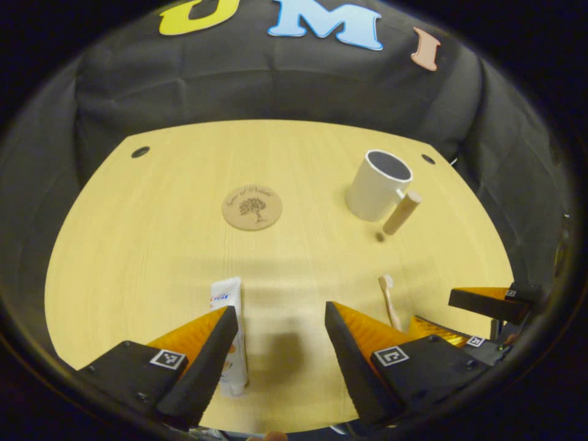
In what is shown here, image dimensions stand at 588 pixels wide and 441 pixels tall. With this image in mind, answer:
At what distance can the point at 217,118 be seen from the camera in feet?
2.073

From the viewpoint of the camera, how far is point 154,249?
0.238 metres

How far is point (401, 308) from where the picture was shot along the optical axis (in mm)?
232

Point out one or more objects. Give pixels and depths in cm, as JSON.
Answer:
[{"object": "table", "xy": [144, 245], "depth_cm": 23.9}, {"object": "toothpaste", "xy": [226, 293], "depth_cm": 21.0}, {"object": "round cork coaster", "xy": [252, 208], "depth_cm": 31.4}]

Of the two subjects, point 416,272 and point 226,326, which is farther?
point 416,272

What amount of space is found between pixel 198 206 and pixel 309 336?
11.14 inches

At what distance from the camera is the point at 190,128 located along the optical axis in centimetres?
51.0

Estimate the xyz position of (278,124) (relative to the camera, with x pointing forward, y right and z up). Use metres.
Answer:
(0.560, -0.044, 0.350)

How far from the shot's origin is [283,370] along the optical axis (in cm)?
16.4

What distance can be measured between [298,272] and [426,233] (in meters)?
0.286

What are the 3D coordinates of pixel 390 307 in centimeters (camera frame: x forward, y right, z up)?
(22.8, 13.9, -13.8)

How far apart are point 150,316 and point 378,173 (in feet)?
1.260

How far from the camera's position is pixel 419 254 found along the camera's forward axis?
30.0 centimetres

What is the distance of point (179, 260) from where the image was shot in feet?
0.776

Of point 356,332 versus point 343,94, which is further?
point 343,94

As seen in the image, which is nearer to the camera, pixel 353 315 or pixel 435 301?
pixel 353 315

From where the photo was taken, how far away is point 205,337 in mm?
86

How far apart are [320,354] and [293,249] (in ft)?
0.556
